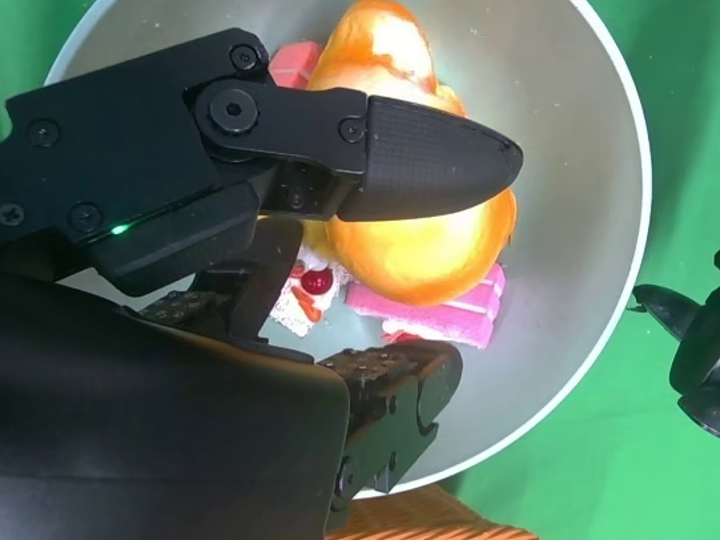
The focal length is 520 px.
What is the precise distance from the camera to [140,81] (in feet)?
0.232

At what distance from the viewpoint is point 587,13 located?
153 mm

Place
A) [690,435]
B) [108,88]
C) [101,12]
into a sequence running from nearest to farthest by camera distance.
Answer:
[108,88]
[101,12]
[690,435]

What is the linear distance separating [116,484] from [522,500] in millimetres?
357

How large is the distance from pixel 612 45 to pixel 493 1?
4.2 centimetres

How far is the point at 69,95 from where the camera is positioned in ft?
0.221

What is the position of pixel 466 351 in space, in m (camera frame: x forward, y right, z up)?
(0.245, 0.050, -0.038)

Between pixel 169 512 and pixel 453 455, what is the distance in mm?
165

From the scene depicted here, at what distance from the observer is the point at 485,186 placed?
0.095m

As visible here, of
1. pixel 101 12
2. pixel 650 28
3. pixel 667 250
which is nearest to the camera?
pixel 101 12

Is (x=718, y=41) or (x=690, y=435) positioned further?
(x=690, y=435)

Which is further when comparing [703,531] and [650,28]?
[703,531]

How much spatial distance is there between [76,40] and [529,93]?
0.526 ft

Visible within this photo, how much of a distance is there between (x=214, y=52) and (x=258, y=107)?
0.010 m

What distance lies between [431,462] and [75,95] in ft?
0.596

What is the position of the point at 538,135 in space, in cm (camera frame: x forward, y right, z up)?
(21.6, 7.5, 5.7)

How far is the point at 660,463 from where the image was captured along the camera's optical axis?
353 millimetres

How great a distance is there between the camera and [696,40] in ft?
0.855

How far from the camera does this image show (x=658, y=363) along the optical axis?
0.325 meters

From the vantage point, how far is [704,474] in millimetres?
362

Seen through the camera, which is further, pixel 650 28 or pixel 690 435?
pixel 690 435

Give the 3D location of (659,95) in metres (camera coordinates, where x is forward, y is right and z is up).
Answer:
(0.264, 0.155, 0.090)

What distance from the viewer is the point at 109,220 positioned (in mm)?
67
